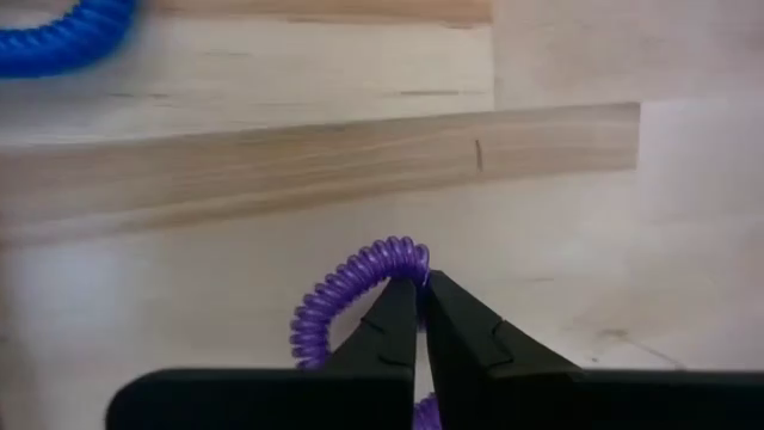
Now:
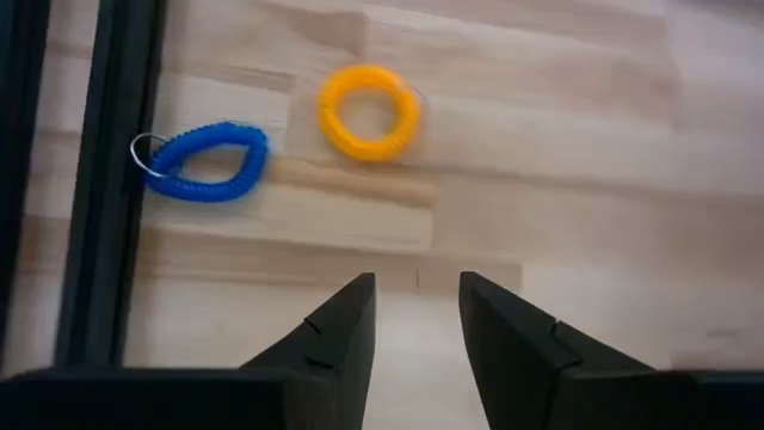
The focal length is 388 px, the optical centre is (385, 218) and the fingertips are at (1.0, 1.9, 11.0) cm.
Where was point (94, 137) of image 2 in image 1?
out of view
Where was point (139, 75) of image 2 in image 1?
out of view
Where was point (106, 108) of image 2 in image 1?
out of view
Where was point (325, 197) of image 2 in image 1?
[283, 30]
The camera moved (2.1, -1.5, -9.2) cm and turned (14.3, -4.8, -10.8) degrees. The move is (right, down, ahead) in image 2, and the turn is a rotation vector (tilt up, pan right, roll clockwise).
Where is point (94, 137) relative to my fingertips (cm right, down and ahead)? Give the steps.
Same point in image 1: out of view, so can't triangulate
Depth by eye ≈ 17.3 cm
Right of the camera = (x − centre x) × depth ÷ focal length = (94 − 385) × 17.3 ÷ 388 = -13.0 cm
Down from the camera = (y − centre y) × depth ÷ focal length = (137 − 218) × 17.3 ÷ 388 = -3.6 cm
Offset = (right, down, depth) − fingertips = (-13.0, -3.6, 17.3) − (1.0, 1.9, 11.0) = (-14.0, -5.5, 6.3) cm
Between the fingers? no
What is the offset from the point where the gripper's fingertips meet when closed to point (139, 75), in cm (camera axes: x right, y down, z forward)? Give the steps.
Same point in image 1: out of view, so can't triangulate
Depth by eye ≈ 18.0 cm
Right of the camera ≈ -11.6 cm
Down from the camera ≈ -6.7 cm
Offset = (right, down, depth) − fingertips = (-11.6, -6.7, 18.0) − (1.0, 1.9, 11.0) = (-12.6, -8.6, 7.0) cm
Between the fingers? no
